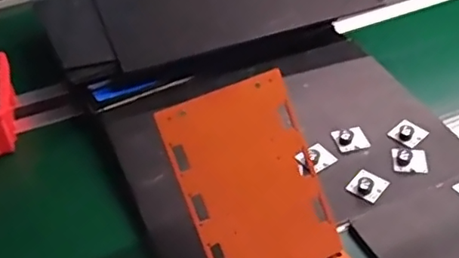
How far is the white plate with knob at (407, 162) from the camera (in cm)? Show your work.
Opposite edges: (392, 160), (427, 160)
True span ≈ 5.1 cm
Span in the image = 427 - 392 = 35 px
Focal length ≈ 570 px
Depth = focal length * true span / span in the image = 570 * 5.1 / 35 = 83.1 cm
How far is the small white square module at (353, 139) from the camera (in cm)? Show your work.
Opposite edges: (331, 132), (370, 145)
True span ≈ 6.5 cm
Span in the image = sqrt((370 - 331)^2 + (145 - 132)^2) = 41 px
Depth = focal length * true span / span in the image = 570 * 6.5 / 41 = 90.4 cm
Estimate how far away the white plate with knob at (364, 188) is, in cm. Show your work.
Opposite edges: (352, 178), (382, 194)
True span ≈ 4.8 cm
Span in the image = sqrt((382 - 352)^2 + (194 - 178)^2) = 34 px
Depth = focal length * true span / span in the image = 570 * 4.8 / 34 = 80.5 cm
